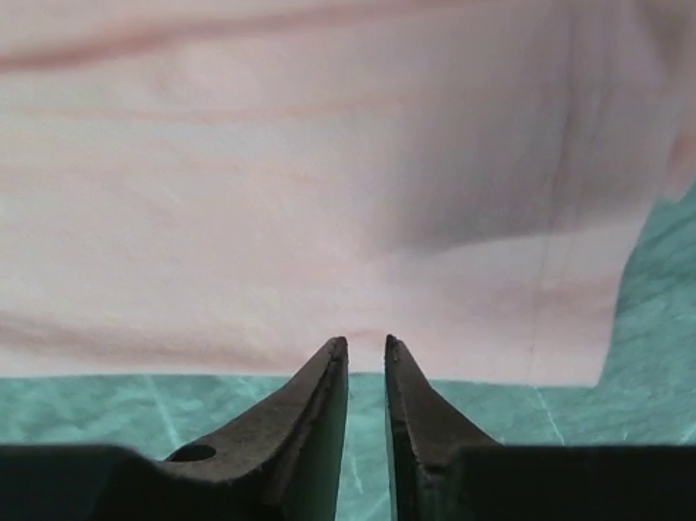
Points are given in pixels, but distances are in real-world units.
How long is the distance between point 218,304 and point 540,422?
5.38 inches

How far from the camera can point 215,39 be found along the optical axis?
13.8 centimetres

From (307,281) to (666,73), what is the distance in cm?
11.7

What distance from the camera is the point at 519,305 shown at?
184 millimetres

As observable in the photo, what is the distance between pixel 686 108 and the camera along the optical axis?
0.459ft

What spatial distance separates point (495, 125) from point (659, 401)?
141 mm

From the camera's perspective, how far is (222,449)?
0.257 ft

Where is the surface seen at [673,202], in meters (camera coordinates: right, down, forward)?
(0.095, -0.017, 0.157)

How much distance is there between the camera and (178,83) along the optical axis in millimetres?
145

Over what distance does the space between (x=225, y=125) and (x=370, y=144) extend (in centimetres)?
3.9

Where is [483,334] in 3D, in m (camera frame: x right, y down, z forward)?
(0.048, 0.026, 0.192)

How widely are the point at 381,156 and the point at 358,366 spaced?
8.6 centimetres

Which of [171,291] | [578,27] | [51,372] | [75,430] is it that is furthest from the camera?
[75,430]

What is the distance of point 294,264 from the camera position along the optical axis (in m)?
0.178

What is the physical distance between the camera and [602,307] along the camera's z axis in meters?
0.182

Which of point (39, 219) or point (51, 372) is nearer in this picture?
point (39, 219)

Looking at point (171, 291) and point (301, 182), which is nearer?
point (301, 182)

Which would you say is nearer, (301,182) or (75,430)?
(301,182)

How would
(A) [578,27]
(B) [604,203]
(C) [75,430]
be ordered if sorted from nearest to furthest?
1. (A) [578,27]
2. (B) [604,203]
3. (C) [75,430]

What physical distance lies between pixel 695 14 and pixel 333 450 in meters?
0.130

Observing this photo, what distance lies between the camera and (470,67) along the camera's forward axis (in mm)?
137

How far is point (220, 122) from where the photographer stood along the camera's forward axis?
0.151 meters

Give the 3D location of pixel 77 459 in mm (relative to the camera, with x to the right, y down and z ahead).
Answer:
(-16, 12, 34)
